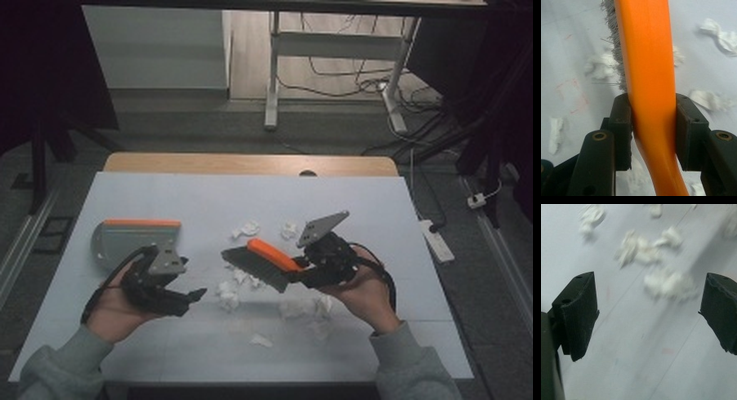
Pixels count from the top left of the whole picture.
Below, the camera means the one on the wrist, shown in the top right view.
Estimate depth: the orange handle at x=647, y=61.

about 8.1 centimetres

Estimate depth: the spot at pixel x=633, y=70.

about 8.2 centimetres

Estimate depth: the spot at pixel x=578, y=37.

about 25.7 centimetres

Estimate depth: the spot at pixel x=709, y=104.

about 21.0 centimetres

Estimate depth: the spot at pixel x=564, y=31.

about 26.1 centimetres

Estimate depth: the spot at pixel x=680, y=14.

about 27.2 centimetres

